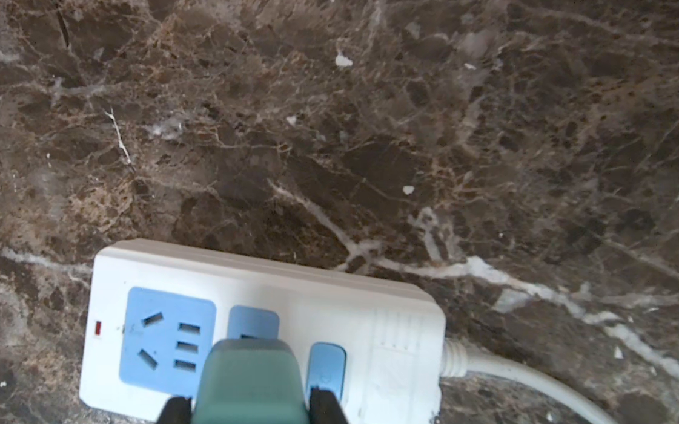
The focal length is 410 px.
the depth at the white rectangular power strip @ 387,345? It's 14.7 centimeters away.
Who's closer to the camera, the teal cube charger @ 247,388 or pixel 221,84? The teal cube charger @ 247,388 is closest.
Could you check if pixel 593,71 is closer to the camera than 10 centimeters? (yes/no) no
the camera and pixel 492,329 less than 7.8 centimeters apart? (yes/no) no
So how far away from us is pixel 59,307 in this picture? The camera is 16.9 centimeters from pixel 59,307.
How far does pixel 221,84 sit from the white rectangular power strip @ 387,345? approx 11.8 centimeters
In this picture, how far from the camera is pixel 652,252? 18.4 centimeters or so.
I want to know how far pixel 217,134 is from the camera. Maybe 17.1 centimeters.
